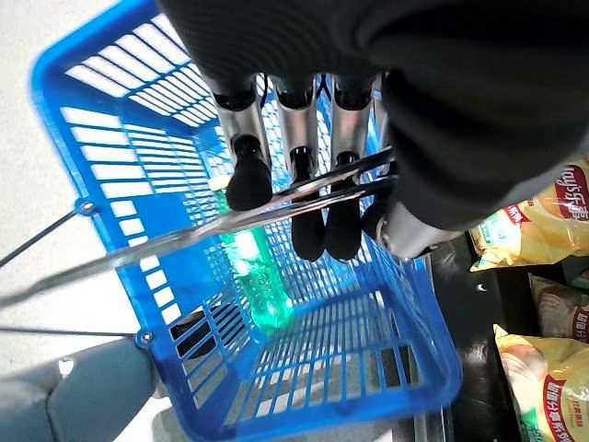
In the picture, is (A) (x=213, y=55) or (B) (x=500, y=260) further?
(B) (x=500, y=260)

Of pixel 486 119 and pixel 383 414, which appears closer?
pixel 486 119

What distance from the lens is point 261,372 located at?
0.339 metres

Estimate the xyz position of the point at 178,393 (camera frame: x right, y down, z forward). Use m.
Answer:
(-0.106, 0.135, 0.250)

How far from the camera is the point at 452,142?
0.186 ft

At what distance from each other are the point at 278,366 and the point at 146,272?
179mm

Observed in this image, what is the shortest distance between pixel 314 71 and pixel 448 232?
0.057 metres

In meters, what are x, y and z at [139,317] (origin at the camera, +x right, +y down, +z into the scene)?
(-0.137, 0.068, 0.245)

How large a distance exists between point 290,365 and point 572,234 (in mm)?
414

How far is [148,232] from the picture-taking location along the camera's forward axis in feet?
0.959

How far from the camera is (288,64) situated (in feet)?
0.229

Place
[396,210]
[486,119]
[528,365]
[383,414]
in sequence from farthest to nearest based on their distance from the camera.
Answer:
[528,365] → [383,414] → [396,210] → [486,119]

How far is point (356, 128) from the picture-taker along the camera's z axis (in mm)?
123

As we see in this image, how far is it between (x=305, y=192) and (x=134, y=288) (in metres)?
0.199

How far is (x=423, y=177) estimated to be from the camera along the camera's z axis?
0.067 m

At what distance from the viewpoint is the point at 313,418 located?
0.805 ft

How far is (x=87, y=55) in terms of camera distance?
227 mm
